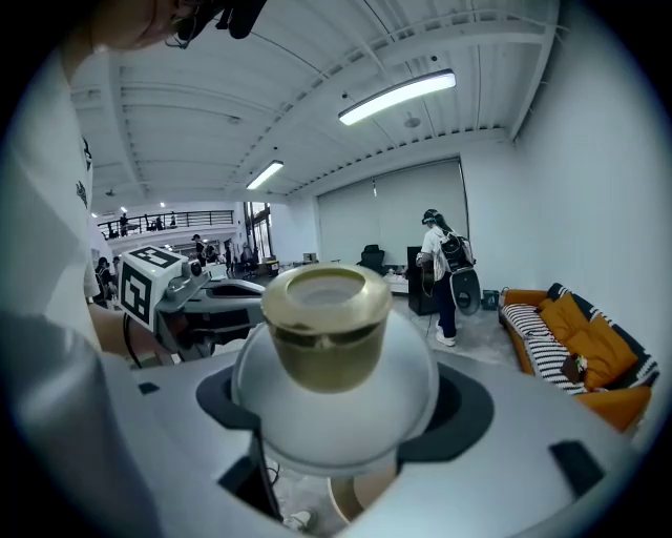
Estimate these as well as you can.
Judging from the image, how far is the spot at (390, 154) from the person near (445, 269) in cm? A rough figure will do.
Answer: 268 centimeters.
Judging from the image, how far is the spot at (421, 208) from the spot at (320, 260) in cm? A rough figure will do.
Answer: 303 centimeters.
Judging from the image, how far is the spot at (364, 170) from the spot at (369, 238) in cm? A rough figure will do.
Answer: 155 centimeters.
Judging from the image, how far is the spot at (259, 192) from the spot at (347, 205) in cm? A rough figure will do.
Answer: 263 centimeters.
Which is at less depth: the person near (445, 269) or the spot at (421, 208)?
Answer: The person near (445, 269).
